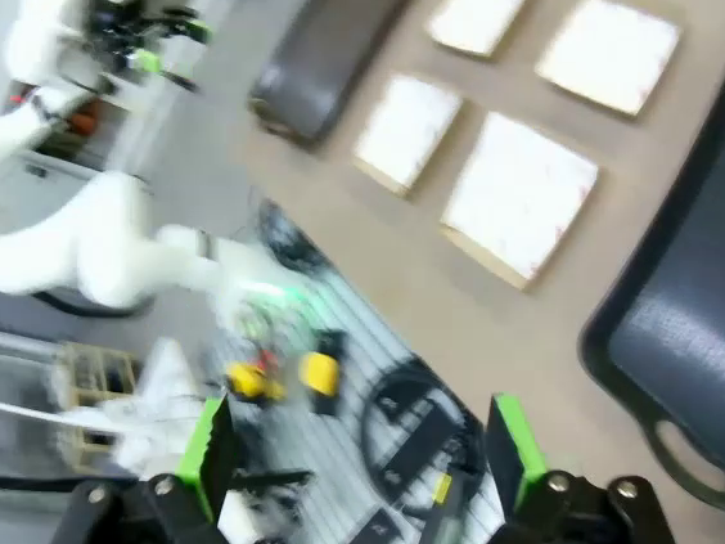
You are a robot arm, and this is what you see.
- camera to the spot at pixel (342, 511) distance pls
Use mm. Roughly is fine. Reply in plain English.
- 716 mm, roughly.
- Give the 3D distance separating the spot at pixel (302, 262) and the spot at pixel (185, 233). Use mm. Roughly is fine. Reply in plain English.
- Somewhere around 236 mm.
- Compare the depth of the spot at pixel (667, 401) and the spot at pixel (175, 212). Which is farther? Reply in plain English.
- The spot at pixel (175, 212) is farther.
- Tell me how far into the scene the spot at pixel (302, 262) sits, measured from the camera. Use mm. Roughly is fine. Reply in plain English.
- The spot at pixel (302, 262) sits about 916 mm away.
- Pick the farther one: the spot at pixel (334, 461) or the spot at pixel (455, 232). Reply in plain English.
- Looks like the spot at pixel (334, 461).
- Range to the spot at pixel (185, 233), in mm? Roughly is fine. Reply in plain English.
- I'd estimate 823 mm.
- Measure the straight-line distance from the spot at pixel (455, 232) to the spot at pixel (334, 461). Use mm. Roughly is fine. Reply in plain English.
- roughly 469 mm
